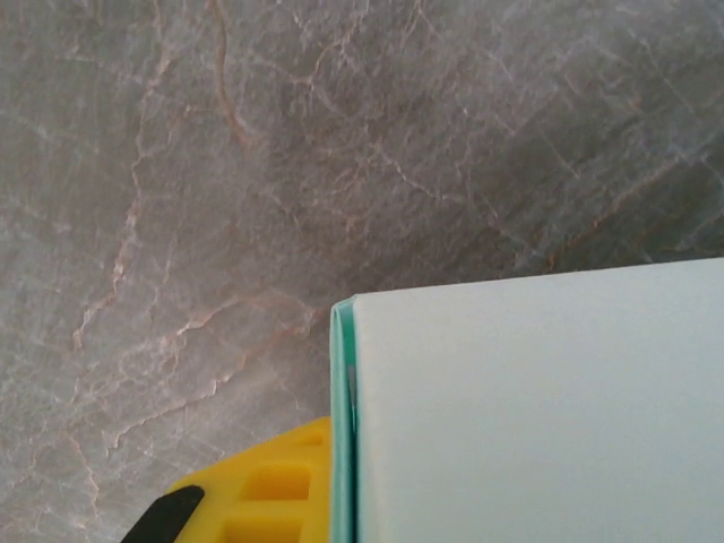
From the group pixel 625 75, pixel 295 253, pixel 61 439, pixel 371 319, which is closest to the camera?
pixel 371 319

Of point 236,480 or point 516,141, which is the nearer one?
point 236,480

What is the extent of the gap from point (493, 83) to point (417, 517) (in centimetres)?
8.5

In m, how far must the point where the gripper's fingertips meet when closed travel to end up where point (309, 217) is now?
0.054

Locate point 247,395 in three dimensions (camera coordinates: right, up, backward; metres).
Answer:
(-0.036, -0.040, -0.146)

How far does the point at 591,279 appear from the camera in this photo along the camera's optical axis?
0.066 meters

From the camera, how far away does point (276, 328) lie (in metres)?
0.131

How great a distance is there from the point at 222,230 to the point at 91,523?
0.160 metres

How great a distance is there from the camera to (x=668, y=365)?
0.056m

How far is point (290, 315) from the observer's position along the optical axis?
0.421ft

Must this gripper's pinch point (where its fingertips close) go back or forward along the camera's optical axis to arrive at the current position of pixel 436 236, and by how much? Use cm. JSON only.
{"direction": "forward", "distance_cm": 2.1}

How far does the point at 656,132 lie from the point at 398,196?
0.196 ft

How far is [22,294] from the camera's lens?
0.127 metres

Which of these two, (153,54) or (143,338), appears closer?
(153,54)

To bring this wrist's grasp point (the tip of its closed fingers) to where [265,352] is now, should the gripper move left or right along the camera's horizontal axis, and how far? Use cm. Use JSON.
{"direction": "left", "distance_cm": 2.9}

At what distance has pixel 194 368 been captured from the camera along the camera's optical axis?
0.460ft

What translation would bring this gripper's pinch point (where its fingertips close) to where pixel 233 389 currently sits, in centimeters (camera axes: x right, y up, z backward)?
(-4.1, -0.3, -5.1)

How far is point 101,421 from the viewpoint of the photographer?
6.08 inches

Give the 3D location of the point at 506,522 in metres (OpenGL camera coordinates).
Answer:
(0.017, -0.028, -0.049)

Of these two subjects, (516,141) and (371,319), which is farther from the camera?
(516,141)

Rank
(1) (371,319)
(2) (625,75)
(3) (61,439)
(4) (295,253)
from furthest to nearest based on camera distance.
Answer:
(3) (61,439)
(4) (295,253)
(2) (625,75)
(1) (371,319)

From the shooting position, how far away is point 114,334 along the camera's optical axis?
13.4 centimetres

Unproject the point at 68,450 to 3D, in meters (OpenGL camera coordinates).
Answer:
(-0.107, -0.066, -0.163)

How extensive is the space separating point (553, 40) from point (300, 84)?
53mm

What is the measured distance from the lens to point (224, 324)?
0.131m

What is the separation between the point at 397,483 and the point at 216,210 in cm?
8.3

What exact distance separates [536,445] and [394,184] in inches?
2.77
